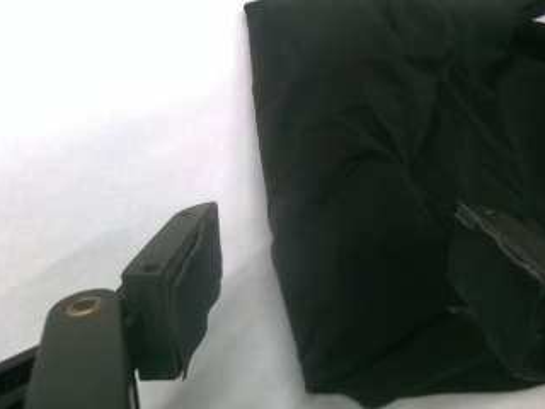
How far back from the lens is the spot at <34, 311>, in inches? 4.7 in
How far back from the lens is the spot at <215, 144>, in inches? 6.5 in
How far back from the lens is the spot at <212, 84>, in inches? 7.2 in
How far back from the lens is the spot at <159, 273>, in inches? 2.6 in
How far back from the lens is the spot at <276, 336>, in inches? 4.9 in
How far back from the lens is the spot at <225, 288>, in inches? 5.2 in
